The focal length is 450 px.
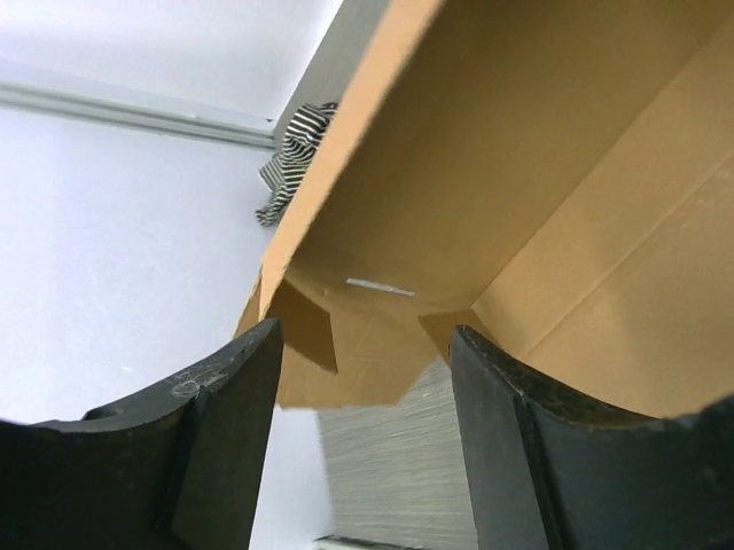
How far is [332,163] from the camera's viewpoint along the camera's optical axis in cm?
20.1

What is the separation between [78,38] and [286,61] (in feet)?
0.993

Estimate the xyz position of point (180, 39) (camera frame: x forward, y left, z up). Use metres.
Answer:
(0.677, 0.285, 0.362)

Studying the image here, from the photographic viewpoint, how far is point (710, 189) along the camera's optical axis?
0.254 meters

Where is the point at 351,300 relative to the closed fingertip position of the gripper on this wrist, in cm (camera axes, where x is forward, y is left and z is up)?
(15.6, 0.9, 0.1)

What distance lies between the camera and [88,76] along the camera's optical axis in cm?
71.0

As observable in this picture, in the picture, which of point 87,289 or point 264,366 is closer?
point 264,366

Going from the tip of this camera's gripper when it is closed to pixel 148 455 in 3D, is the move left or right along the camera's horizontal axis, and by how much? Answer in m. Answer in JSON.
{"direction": "left", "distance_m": 0.027}

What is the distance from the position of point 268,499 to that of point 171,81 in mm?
689

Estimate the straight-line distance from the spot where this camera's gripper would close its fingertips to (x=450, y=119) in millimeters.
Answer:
133

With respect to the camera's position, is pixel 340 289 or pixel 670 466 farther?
pixel 340 289

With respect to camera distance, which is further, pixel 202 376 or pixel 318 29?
pixel 318 29

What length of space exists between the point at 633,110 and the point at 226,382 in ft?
0.979

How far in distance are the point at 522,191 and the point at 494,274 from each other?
91 millimetres

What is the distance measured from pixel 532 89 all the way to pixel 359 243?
0.126m

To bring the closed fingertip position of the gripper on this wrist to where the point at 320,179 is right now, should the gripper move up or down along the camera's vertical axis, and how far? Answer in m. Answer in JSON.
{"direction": "up", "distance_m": 0.062}

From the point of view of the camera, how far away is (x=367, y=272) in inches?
11.50

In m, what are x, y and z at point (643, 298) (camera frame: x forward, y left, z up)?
(0.284, -0.176, -0.014)

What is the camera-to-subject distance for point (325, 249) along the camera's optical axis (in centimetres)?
26.0

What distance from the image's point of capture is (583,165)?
0.304 meters

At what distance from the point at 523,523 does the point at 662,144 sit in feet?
0.921

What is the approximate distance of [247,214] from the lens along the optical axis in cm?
83.1

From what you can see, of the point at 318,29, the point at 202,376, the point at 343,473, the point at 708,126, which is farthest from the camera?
the point at 318,29

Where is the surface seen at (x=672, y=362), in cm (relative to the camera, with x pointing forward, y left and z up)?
(27.0, -18.5, -5.2)

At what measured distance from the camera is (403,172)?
0.242 metres

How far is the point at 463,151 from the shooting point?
0.250 meters

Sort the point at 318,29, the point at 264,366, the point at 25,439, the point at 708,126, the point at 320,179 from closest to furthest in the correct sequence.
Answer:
1. the point at 25,439
2. the point at 264,366
3. the point at 320,179
4. the point at 708,126
5. the point at 318,29
